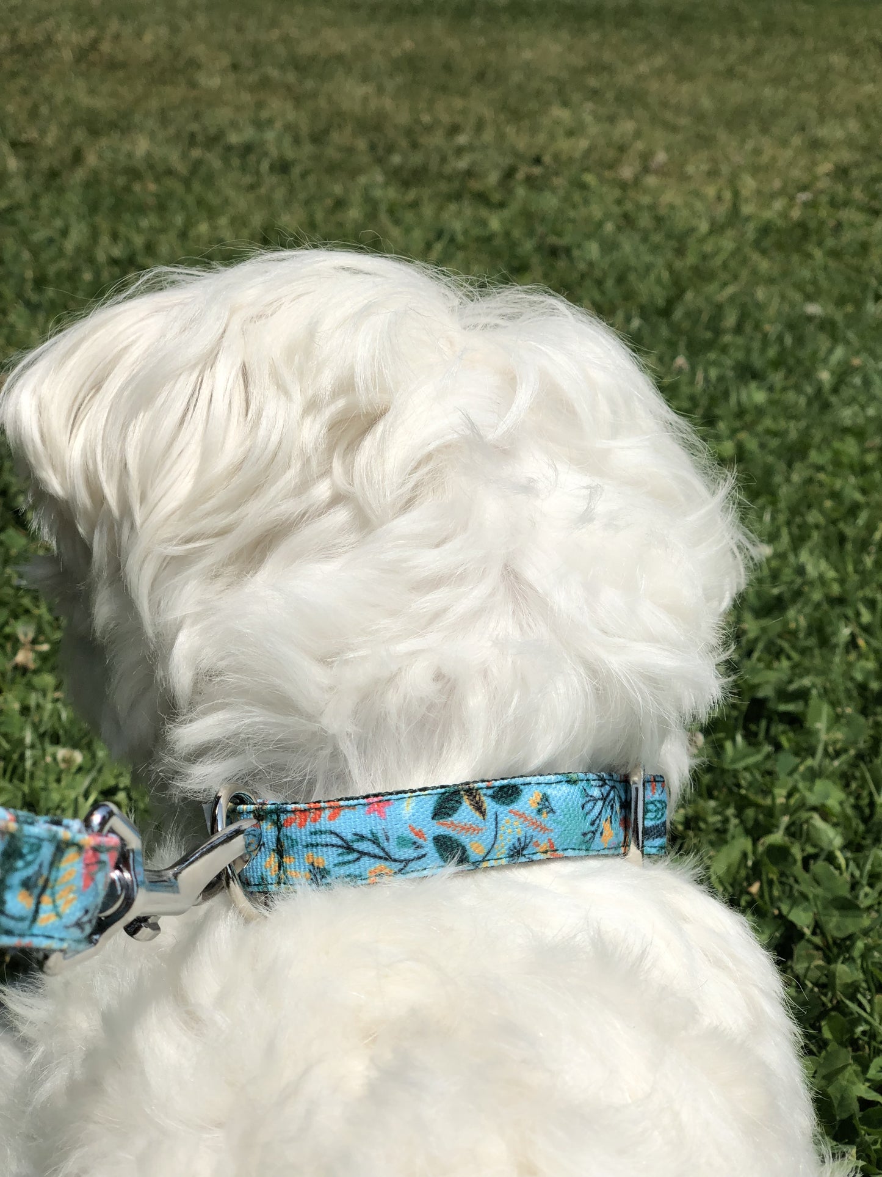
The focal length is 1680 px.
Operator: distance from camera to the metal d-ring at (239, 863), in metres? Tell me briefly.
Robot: The metal d-ring at (239, 863) sits about 0.357 m away.
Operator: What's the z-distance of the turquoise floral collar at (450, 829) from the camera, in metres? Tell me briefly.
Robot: 0.353 m or so.
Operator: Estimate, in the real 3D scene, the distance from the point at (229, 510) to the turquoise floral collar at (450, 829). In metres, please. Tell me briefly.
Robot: My estimate is 0.092 m.
